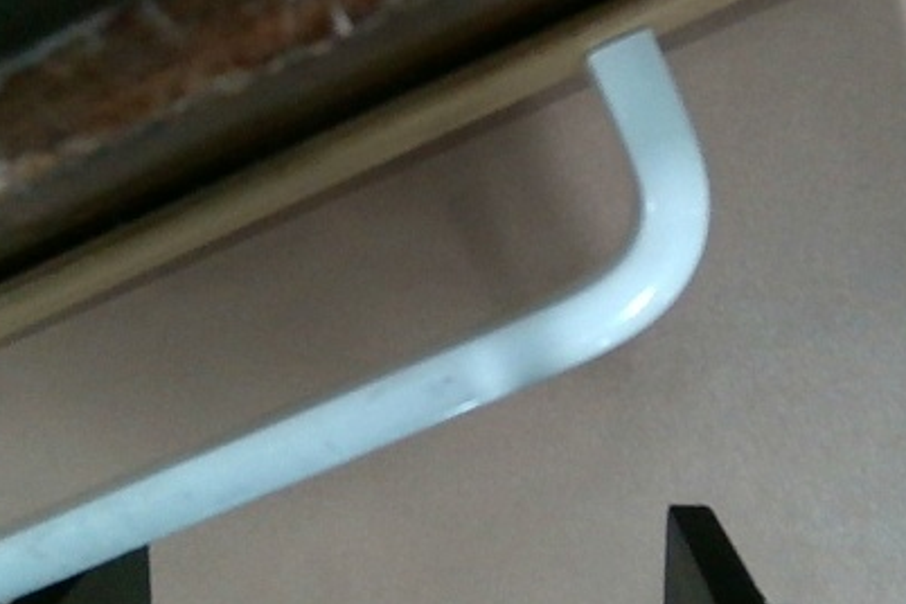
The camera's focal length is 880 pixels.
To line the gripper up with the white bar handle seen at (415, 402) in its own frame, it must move 5 centimetres up.
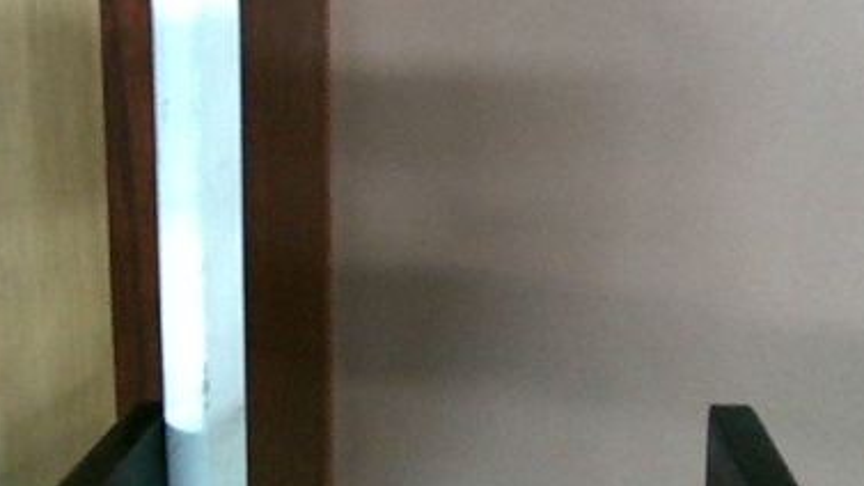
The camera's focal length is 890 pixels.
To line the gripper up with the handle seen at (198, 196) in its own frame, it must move 5 centimetres up.
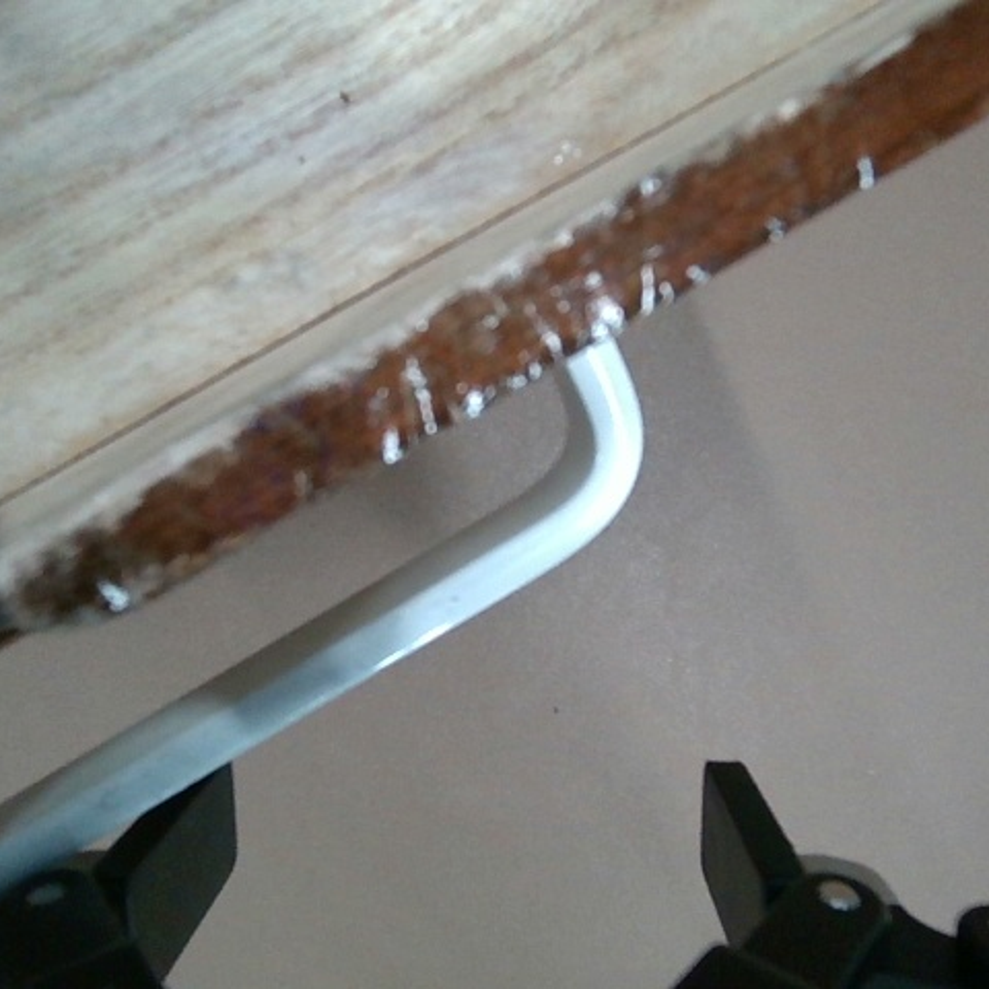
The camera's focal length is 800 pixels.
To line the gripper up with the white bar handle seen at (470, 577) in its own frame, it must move 6 centimetres up.
